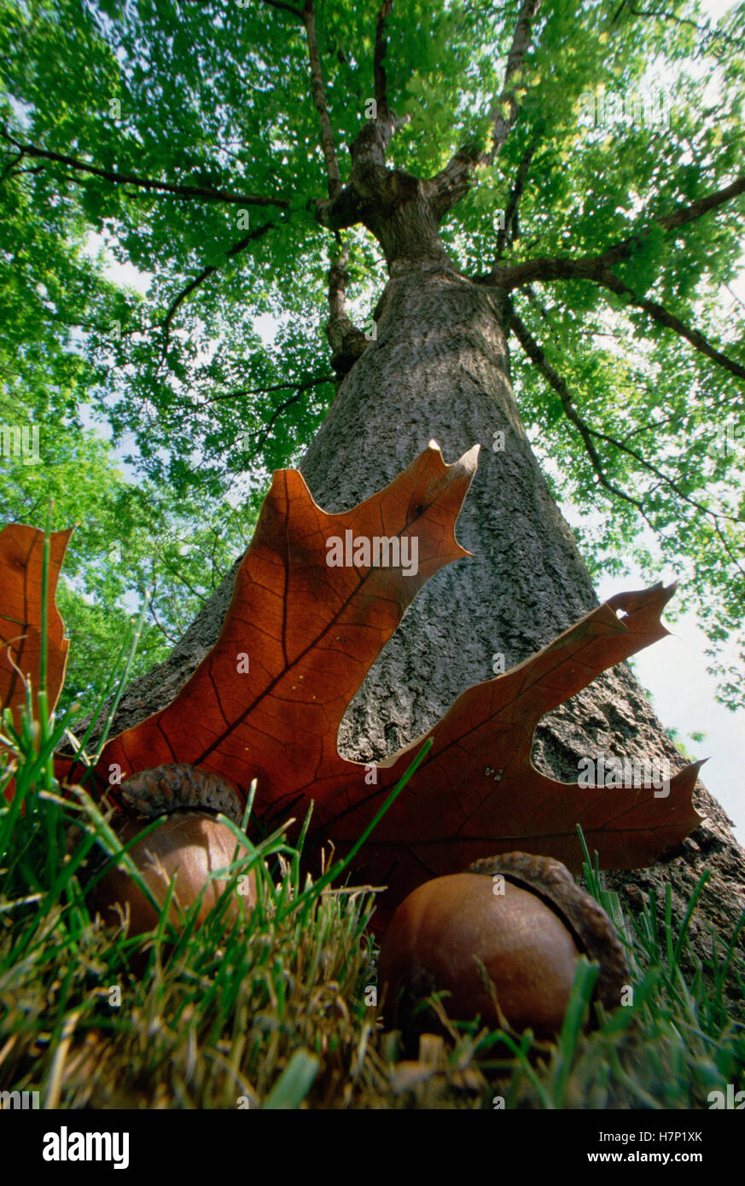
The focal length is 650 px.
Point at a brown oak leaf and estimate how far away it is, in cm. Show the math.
Pixel: (325, 665)
Edges: (221, 632), (695, 817)
Apparent size = √((695 − 221)² + (817 − 632)²) = 509 px
Actual size ≈ 7.0 cm
Depth = focal length × actual size ÷ apparent size = 650 × 7.0 ÷ 509 = 8.9 cm
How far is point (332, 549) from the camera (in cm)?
8.4
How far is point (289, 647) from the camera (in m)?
0.088
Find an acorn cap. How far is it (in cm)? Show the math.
Pixel: (569, 913)
Edges: (511, 853), (628, 982)
Apparent size = √((628 − 511)² + (982 − 853)²) = 174 px
Actual size ≈ 1.9 cm
Depth = focal length × actual size ÷ apparent size = 650 × 1.9 ÷ 174 = 7.1 cm
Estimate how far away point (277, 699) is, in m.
0.089
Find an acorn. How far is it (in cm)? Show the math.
Pixel: (504, 940)
Edges: (381, 960), (616, 933)
Apparent size = √((616 − 381)² + (960 − 933)²) = 237 px
Actual size ≈ 2.4 cm
Depth = focal length × actual size ÷ apparent size = 650 × 2.4 ÷ 237 = 6.6 cm
